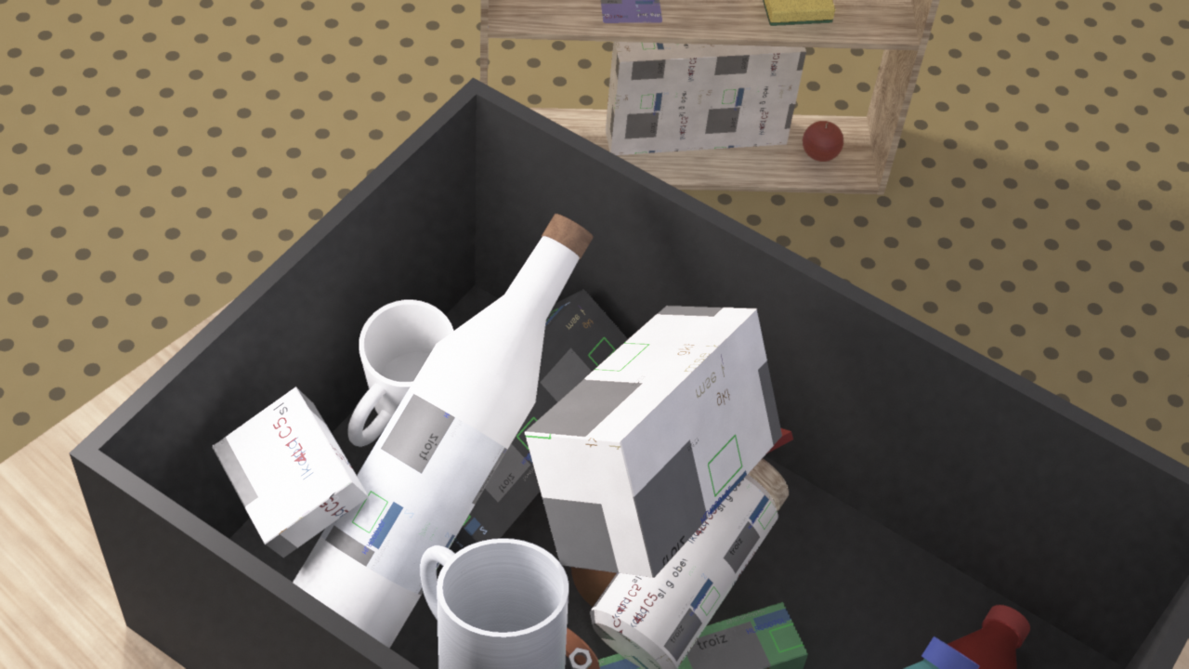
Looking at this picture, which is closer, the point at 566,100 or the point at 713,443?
the point at 713,443

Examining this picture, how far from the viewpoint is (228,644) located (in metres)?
1.098

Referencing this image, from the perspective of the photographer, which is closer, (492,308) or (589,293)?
(492,308)

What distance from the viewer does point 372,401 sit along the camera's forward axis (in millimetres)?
1176

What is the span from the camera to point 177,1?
2.925m

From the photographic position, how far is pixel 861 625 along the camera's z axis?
4.064 feet

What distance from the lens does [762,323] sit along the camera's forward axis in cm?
121.3

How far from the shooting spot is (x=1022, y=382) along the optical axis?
1.106m

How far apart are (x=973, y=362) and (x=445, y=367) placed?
0.340 metres

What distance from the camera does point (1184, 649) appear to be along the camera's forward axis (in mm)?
1246

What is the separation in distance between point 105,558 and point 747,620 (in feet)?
1.416

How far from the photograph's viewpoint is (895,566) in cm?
127.0

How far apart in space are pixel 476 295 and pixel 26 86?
1.651 meters

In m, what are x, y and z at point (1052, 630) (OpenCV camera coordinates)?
(0.329, 0.213, 1.246)

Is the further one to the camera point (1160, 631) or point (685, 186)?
point (685, 186)

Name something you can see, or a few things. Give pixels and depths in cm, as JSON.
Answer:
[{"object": "bottle", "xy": [441, 447], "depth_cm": 110.5}, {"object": "nut", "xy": [581, 653], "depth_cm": 110.3}]

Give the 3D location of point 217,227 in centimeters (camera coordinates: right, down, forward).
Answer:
(-57.2, -16.3, 263.3)

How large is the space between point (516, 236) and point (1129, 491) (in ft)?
1.601
